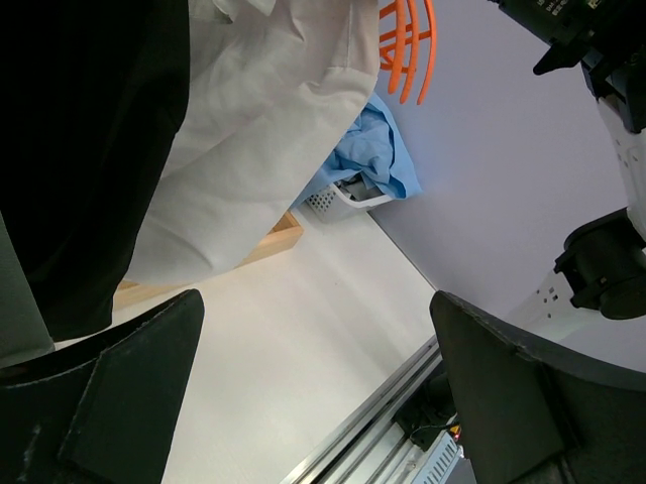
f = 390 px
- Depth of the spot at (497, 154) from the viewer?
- 800 millimeters, roughly.
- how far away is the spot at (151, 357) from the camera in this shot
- I'd say 101 millimeters.
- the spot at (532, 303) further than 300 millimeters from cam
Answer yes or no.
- yes
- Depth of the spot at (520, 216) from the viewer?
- 803 millimeters or so.
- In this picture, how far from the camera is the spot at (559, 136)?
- 724 millimeters or so.
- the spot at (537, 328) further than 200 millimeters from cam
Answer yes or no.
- yes
